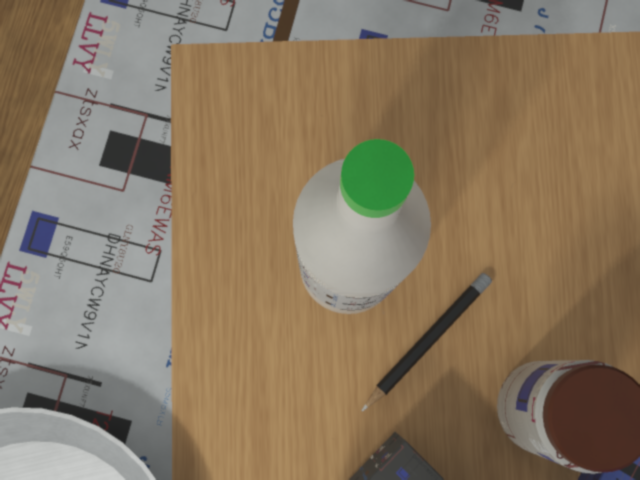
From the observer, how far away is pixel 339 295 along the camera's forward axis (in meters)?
0.476

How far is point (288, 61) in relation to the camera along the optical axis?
2.136 ft

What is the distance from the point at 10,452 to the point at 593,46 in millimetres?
556

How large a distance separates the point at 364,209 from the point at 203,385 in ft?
1.069

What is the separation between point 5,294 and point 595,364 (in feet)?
1.423

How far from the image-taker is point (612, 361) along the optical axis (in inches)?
24.22

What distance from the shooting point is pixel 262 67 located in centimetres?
65.0

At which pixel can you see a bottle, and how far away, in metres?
(360, 227), 0.370 metres

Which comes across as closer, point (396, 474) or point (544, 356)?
point (396, 474)

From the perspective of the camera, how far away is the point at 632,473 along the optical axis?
0.564 m

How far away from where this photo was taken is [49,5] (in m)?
1.579

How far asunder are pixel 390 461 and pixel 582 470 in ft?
0.396

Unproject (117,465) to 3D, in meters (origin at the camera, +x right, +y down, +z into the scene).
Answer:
(-0.148, 0.165, 0.589)

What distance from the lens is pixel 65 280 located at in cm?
62.3

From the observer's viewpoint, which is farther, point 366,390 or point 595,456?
point 366,390

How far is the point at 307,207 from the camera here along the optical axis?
0.425 meters

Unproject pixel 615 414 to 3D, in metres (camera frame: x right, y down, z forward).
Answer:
(0.177, 0.104, 0.480)

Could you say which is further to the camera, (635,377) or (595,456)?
(635,377)

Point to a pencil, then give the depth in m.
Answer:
[429,338], 0.607 m
